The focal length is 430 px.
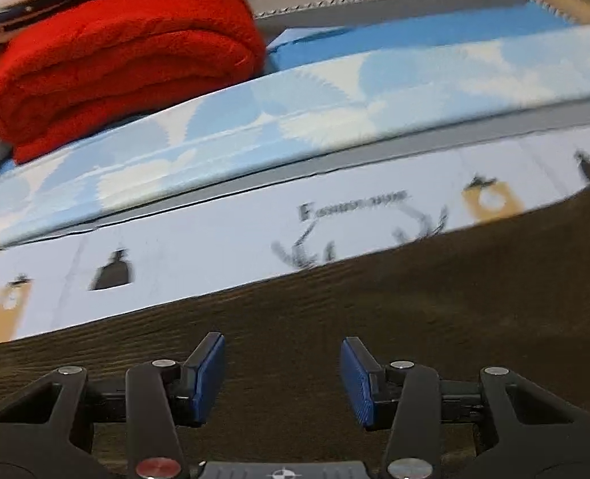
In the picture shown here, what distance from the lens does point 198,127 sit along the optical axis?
0.68 m

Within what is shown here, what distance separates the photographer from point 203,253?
47.8 cm

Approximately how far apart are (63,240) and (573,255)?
2.115 ft

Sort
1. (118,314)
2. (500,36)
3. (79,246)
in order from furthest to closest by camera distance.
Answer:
1. (500,36)
2. (79,246)
3. (118,314)

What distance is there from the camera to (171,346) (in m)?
0.39

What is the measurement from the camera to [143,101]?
747mm

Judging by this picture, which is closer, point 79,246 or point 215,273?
point 215,273

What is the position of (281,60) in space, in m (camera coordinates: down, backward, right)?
(-0.360, -0.803, -0.025)

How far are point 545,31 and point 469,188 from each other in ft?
1.98

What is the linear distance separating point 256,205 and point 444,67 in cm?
44.7

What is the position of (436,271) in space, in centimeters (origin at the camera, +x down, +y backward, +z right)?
(3.0, -38.9, 13.4)

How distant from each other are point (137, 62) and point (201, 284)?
0.47 meters

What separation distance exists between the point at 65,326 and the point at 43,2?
66.8cm

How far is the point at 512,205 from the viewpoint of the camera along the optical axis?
1.425 ft

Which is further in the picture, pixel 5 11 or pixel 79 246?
pixel 5 11

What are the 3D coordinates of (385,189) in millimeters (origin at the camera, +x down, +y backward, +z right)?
(-59, -494, 106)

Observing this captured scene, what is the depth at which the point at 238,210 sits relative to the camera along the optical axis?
0.52 meters

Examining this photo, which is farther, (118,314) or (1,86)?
(1,86)

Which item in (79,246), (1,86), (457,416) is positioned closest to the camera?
(457,416)

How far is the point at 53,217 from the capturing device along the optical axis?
592 mm

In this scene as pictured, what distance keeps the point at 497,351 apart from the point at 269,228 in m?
0.28

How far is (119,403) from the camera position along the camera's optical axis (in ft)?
0.27

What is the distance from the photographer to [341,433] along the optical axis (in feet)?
0.98
